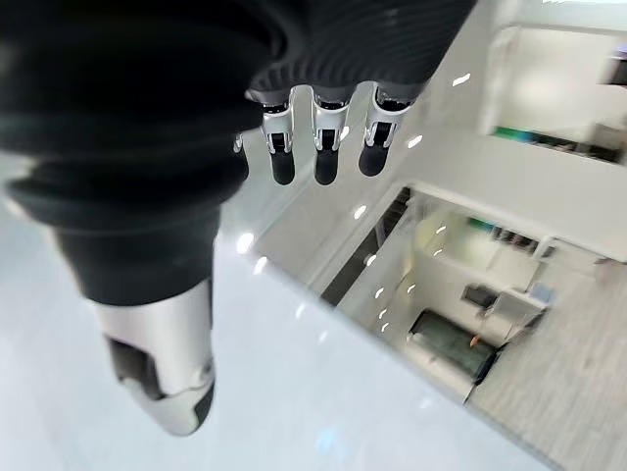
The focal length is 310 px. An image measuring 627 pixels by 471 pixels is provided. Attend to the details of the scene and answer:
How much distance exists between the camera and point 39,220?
60 millimetres

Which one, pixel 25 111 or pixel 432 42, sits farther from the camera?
pixel 432 42

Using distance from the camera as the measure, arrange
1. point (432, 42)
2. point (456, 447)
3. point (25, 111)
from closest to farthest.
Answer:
point (25, 111) < point (432, 42) < point (456, 447)

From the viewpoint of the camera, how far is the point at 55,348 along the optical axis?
651mm

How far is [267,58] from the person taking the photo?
7.0 centimetres

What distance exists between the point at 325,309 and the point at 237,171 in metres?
0.666

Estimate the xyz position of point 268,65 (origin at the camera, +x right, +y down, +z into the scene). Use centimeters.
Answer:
(-0.7, -4.4, 7.3)

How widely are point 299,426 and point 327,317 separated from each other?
0.739ft

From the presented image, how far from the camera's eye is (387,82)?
9.3 cm

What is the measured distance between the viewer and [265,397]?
2.104 feet

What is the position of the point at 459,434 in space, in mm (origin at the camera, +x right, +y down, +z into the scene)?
(275, 312, 527)

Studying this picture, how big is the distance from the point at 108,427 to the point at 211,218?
71.3 centimetres

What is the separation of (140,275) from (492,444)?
25.37 inches

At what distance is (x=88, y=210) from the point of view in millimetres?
56

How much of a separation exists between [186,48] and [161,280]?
4.6 centimetres

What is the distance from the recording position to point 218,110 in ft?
0.205

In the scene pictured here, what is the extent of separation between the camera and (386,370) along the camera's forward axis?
24.36 inches

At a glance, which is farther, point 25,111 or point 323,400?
point 323,400

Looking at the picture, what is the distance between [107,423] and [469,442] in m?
0.660

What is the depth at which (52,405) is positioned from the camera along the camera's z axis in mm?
599

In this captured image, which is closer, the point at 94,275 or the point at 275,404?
the point at 94,275

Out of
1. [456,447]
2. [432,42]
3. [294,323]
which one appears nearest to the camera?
[432,42]

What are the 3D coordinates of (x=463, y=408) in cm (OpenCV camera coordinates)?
(29.2, 27.9, 54.7)
